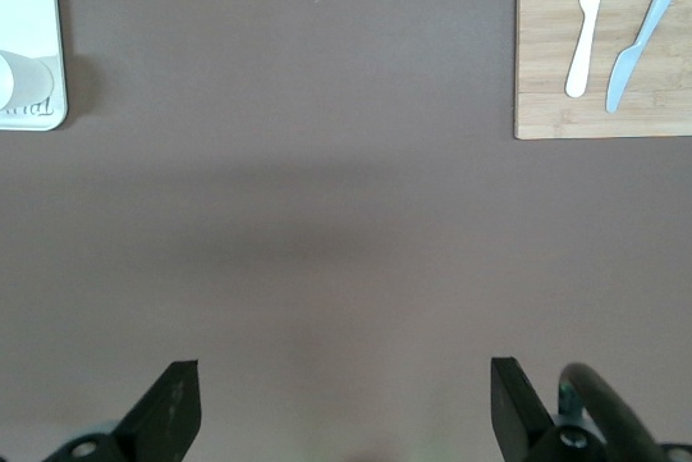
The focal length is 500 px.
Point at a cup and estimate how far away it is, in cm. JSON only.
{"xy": [4, 81], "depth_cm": 56.7}
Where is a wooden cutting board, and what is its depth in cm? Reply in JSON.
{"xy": [679, 94], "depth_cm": 58.5}
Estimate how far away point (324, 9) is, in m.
0.59
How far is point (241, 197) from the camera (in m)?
0.64
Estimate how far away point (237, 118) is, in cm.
62.3
